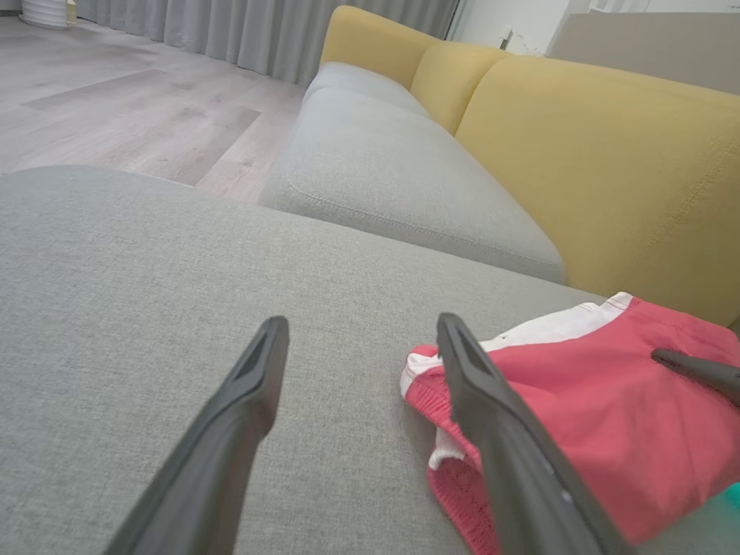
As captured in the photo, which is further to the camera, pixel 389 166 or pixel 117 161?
pixel 117 161

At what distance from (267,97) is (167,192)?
2534 mm

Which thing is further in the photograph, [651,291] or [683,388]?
[651,291]

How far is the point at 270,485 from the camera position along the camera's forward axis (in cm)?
16.8

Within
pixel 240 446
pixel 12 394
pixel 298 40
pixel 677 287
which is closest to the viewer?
pixel 240 446

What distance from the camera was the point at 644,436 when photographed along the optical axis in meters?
0.21

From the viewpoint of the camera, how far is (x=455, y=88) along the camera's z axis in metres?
1.67

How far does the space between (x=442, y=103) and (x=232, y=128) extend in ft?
3.27

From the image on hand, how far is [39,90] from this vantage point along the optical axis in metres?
1.47

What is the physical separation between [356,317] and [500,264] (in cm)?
44.0

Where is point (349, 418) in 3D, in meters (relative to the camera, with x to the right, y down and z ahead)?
(-0.011, 0.080, 0.208)

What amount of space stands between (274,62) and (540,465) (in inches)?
153.09

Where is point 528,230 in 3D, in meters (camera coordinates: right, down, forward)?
(0.295, -0.087, 0.713)

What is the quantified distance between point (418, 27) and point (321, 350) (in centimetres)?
378.2

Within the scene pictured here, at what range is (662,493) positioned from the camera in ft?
0.62

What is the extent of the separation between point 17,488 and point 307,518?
119 mm

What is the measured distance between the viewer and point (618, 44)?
1.27 m

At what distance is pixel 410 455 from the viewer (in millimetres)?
202

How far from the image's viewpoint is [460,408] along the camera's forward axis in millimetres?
85

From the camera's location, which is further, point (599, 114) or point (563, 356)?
point (599, 114)

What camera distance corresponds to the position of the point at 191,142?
1.50m

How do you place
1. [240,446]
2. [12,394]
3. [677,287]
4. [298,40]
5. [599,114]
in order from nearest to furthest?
[240,446], [12,394], [677,287], [599,114], [298,40]

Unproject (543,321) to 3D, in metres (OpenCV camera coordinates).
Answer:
(0.152, 0.038, 0.332)
